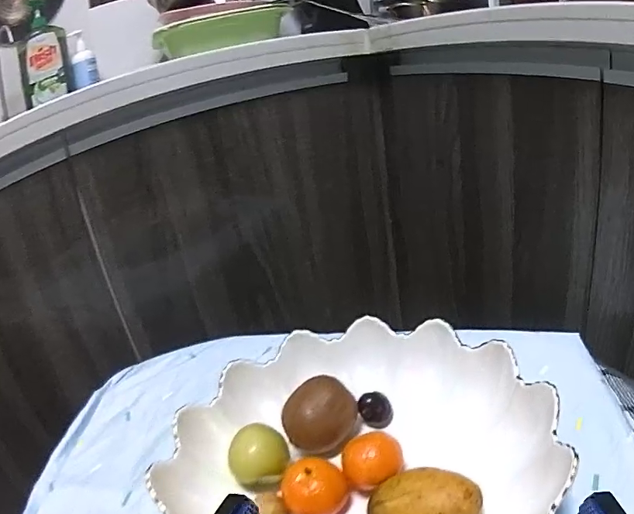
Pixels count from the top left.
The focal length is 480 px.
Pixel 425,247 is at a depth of 704 millimetres.
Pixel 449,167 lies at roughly 600 millimetres from the camera.
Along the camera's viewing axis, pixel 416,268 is 742 millimetres out.
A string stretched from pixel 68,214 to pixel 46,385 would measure 234 millimetres.
